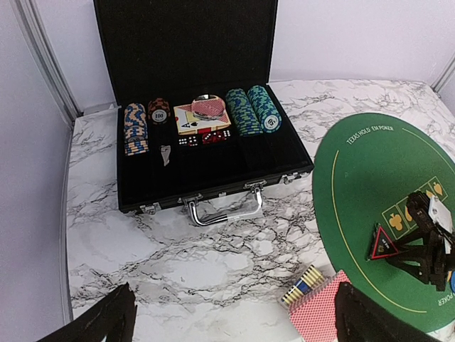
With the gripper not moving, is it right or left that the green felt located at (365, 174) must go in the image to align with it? Left
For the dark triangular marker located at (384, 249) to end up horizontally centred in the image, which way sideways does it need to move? Left
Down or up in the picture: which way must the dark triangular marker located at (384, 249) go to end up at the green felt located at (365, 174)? Up
